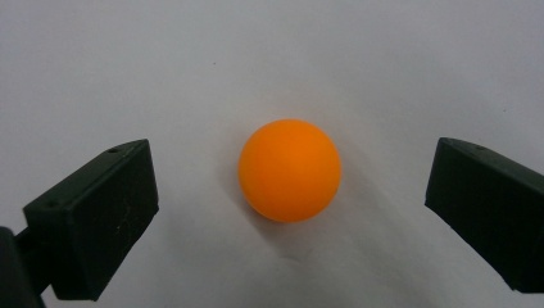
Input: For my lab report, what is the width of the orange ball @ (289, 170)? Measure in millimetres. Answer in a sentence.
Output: In reality, the orange ball @ (289, 170) is 39 millimetres wide.
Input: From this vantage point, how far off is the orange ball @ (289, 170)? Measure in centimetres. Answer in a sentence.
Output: The orange ball @ (289, 170) has a depth from the camera of 9.7 centimetres.
